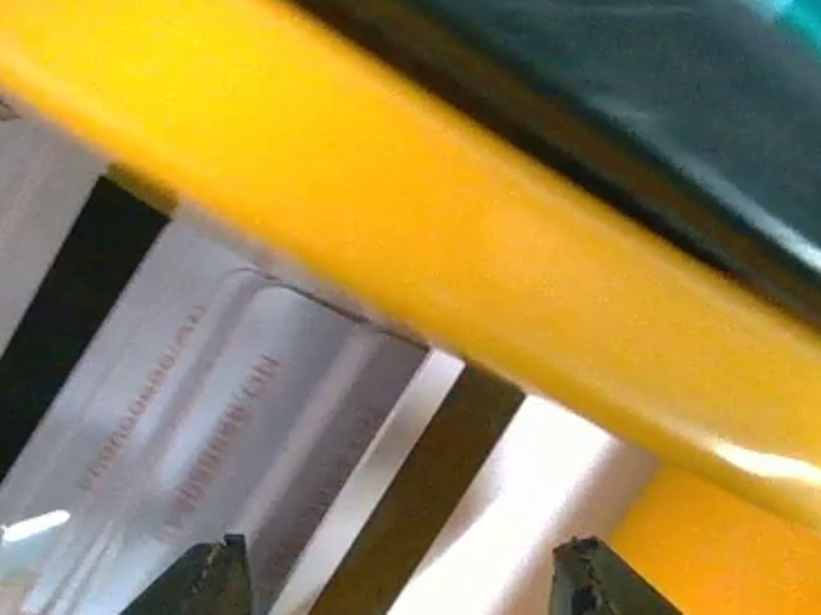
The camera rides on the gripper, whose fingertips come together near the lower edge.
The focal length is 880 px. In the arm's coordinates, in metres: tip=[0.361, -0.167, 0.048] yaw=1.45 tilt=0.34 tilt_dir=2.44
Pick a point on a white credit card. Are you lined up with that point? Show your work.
White credit card: at (220, 376)
Where the gripper would land: (374, 528)
Gap right in the picture ≈ -0.018 m
Gap up in the picture ≈ 0.022 m
Picture right, in the arm's axes = (cos(yaw), sin(yaw)) = (cos(1.45), sin(1.45)) = (0.121, 0.993)
Picture up, in the arm's axes = (-sin(yaw), cos(yaw)) = (-0.993, 0.121)
Move = gap right × picture right + gap up × picture up = -0.018 × (0.121, 0.993) + 0.022 × (-0.993, 0.121) = (-0.024, -0.015) m
New position = tip + move = (0.361, -0.167) + (-0.024, -0.015) = (0.337, -0.182) m
Length of the move = √((-0.024)² + (-0.015)²) = 0.028 m
Lined up (within 0.02 m)? 0.028 ≥ 0.02, so no
